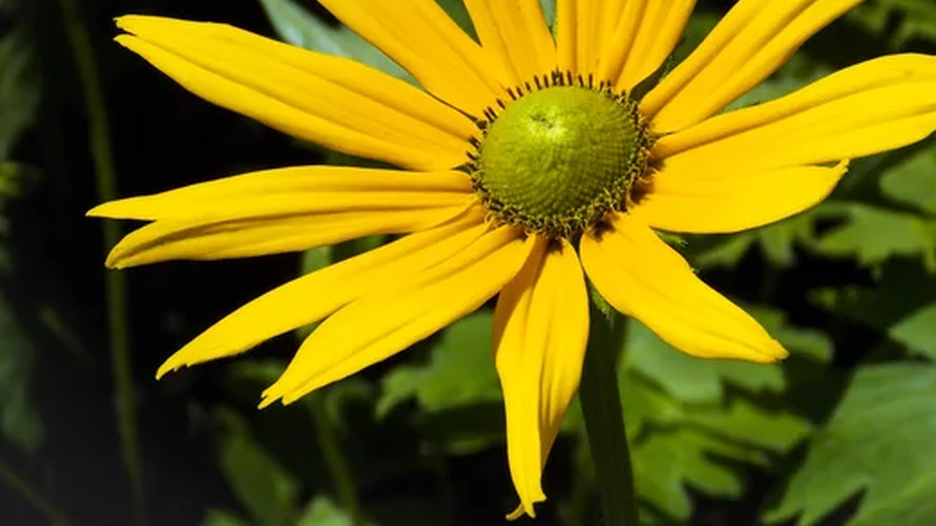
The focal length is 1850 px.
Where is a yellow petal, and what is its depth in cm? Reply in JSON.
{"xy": [282, 210], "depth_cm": 20.1}
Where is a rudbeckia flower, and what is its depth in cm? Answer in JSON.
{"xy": [538, 105], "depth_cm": 21.2}
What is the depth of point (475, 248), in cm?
20.5
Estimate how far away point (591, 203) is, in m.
0.21
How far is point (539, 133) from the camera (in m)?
0.21
